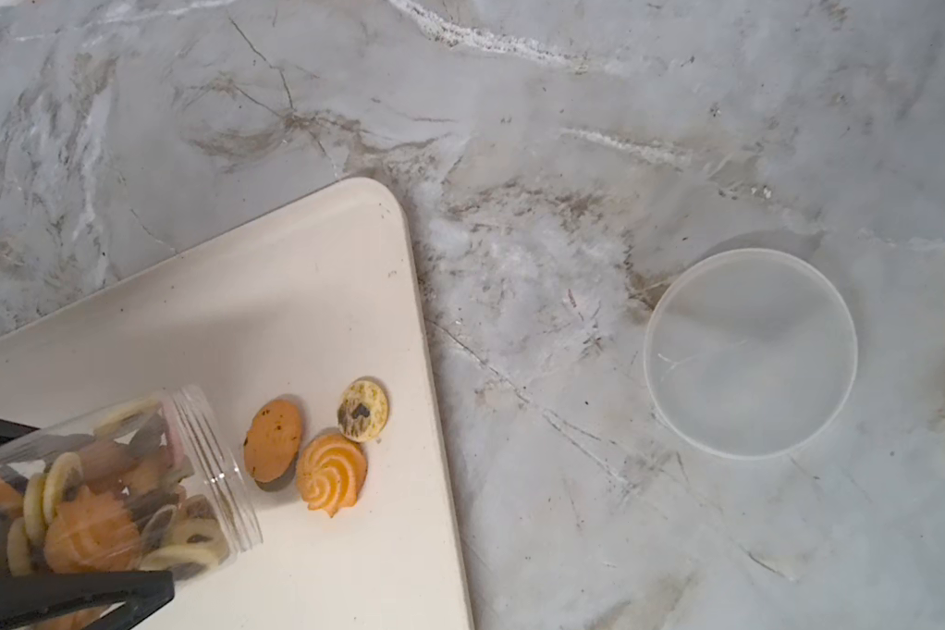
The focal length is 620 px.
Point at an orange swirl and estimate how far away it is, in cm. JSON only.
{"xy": [332, 473], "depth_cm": 32.0}
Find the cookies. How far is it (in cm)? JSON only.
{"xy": [89, 523], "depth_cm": 23.9}
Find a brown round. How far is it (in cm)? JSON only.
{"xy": [272, 439], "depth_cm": 34.3}
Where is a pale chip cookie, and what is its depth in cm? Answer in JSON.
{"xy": [362, 409], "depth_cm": 33.1}
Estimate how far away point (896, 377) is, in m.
0.251
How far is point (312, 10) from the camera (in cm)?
39.0
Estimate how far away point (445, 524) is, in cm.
30.8
